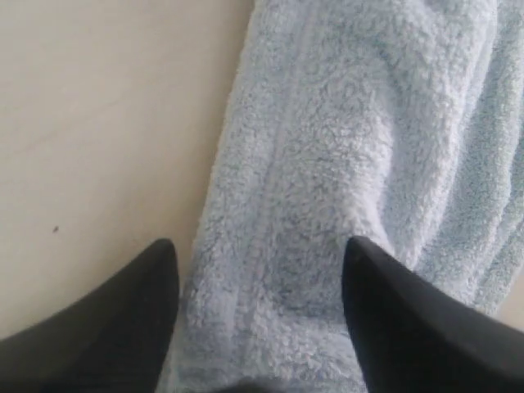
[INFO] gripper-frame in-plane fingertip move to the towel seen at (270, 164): 0.002 m right, then 0.027 m up.
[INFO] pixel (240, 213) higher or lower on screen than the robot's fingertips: Higher.
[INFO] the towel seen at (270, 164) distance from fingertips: 0.043 m.
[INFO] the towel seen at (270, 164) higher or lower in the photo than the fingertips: Higher.
